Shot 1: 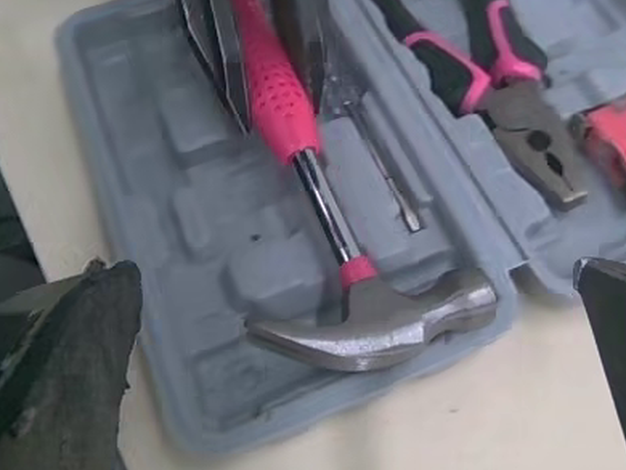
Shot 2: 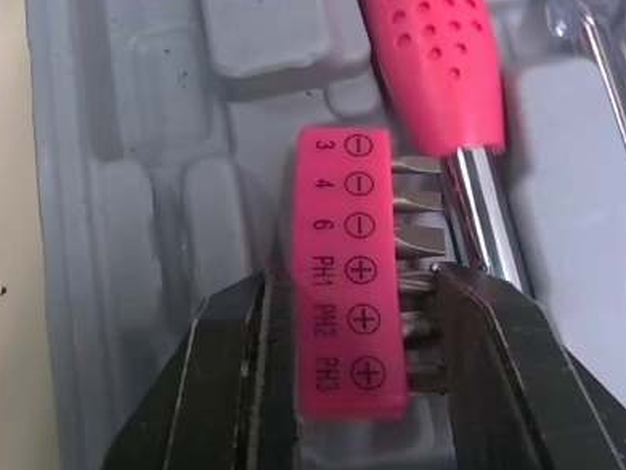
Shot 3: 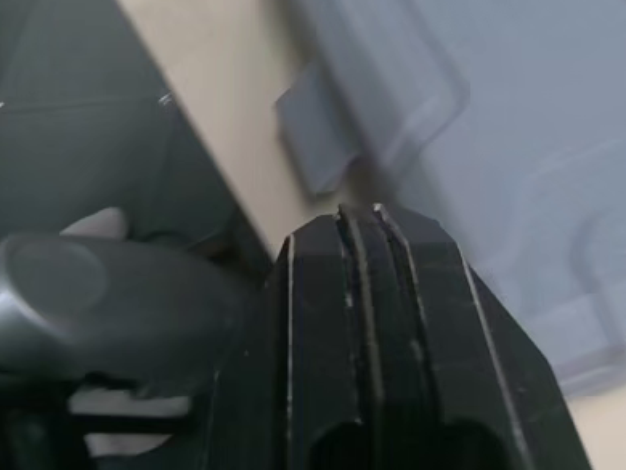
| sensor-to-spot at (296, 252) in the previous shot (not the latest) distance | 3.9 inches |
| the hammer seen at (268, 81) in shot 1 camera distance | 9.1 inches |
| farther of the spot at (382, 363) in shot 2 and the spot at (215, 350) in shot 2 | The spot at (382, 363) in shot 2 |
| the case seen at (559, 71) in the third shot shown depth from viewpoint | 6.2 inches |
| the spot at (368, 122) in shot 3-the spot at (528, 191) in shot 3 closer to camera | The spot at (528, 191) in shot 3 |
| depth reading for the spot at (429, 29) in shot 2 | 4.3 inches |
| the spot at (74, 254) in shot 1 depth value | 9.2 inches |
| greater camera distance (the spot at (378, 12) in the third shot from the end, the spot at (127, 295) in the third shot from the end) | The spot at (378, 12) in the third shot from the end |
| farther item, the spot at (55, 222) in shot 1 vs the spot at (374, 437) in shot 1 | The spot at (55, 222) in shot 1 |
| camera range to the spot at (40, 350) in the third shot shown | 12.8 inches |
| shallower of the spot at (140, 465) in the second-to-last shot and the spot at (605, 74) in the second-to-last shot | The spot at (140, 465) in the second-to-last shot |
